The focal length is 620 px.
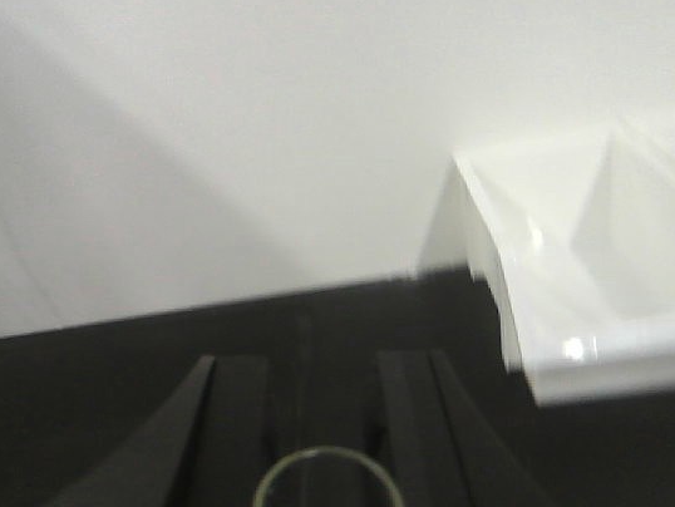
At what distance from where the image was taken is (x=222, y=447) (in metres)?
0.087

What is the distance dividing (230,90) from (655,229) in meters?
0.379

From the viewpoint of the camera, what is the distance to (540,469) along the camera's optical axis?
0.428 metres

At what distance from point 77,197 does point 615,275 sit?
51.5 centimetres

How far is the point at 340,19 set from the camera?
0.540 metres

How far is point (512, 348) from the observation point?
17.20 inches

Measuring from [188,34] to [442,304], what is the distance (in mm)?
351

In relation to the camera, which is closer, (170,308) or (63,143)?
(63,143)

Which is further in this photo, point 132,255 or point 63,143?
point 132,255

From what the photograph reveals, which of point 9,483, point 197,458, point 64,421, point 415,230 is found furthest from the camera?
point 415,230

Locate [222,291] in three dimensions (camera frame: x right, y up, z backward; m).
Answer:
(-0.125, -0.042, -0.666)

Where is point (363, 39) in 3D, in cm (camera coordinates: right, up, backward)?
(2.2, 19.0, -54.8)

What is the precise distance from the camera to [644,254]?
510mm

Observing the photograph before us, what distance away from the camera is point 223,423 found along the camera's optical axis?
0.092m

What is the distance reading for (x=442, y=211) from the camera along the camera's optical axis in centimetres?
62.3

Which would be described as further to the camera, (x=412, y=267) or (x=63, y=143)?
(x=412, y=267)

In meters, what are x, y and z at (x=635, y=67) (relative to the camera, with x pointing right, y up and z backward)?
(0.266, 0.167, -0.563)

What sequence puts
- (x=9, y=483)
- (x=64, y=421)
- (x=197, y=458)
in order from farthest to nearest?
1. (x=64, y=421)
2. (x=9, y=483)
3. (x=197, y=458)

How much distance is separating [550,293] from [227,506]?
0.585 meters

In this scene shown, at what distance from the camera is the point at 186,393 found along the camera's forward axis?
3.93 inches

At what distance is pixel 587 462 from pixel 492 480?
392 mm

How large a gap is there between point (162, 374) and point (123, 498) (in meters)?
0.556

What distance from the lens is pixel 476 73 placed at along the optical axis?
1.848 feet
